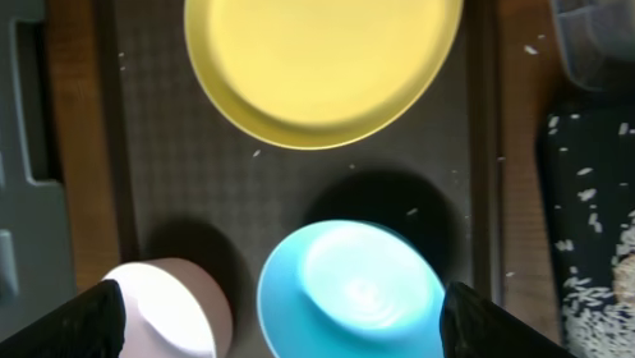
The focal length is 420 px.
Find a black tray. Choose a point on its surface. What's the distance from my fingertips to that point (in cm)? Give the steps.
Where the fingertips would meet: at (276, 317), depth: about 9.5 cm
Black tray: at (228, 191), depth: about 32.6 cm
Ahead = object depth - fingertip depth = 32.6 - 9.5 = 23.1 cm
Right of the fingertips: about -3.8 cm
Down from the fingertips: about -1.5 cm
Distance = sqrt(ahead^2 + right^2 + down^2) = sqrt(23.1^2 + (-3.8)^2 + (-1.5)^2) = 23.5 cm
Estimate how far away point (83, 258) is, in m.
0.40
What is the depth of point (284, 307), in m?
0.29
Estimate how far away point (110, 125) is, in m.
0.36
